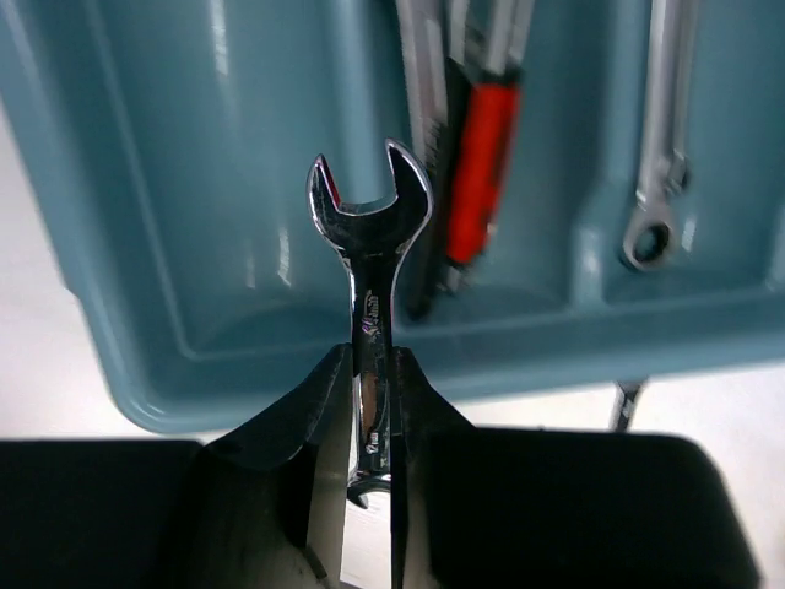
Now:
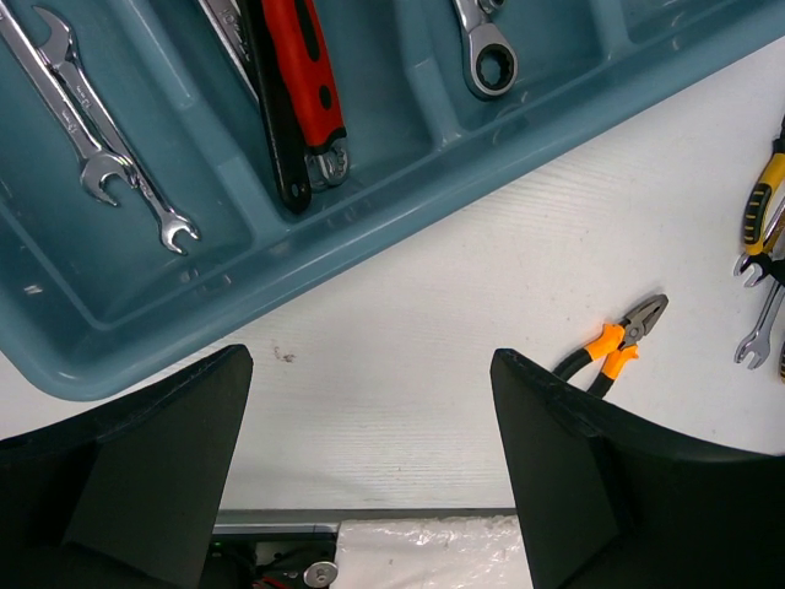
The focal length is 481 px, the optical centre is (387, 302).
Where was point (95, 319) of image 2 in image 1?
[185, 345]
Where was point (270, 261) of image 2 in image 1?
hidden
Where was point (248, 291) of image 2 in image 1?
hidden
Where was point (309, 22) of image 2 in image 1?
[502, 152]
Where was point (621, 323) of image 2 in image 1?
hidden
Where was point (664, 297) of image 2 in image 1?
hidden
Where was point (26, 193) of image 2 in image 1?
[171, 202]
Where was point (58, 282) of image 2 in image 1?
[168, 301]
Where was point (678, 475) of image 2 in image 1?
on the gripper
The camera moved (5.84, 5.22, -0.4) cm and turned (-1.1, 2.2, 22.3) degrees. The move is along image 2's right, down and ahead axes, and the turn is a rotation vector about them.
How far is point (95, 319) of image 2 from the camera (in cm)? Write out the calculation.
Same point in image 1: (185, 345)
Lens distortion: small
Without the rotation = (185, 345) rotated by (1.1, -2.2, -22.3) degrees = (194, 414)
Shift in x = 194 − 95 = 99 px
Pixels from centre = 194 − 387 = -193 px
Depth = (focal length × move right − pixels from centre × move ahead) ÷ shift = (481 × 5.84 − (-193) × (-0.4)) ÷ 99 = (2809.04 − 77.2) ÷ 99 = 2731.84 ÷ 99 = 27.6 cm
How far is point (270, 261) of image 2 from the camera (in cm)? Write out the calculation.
Same point in image 1: hidden, so can't triangulate
Depth ≈ 25.6 cm
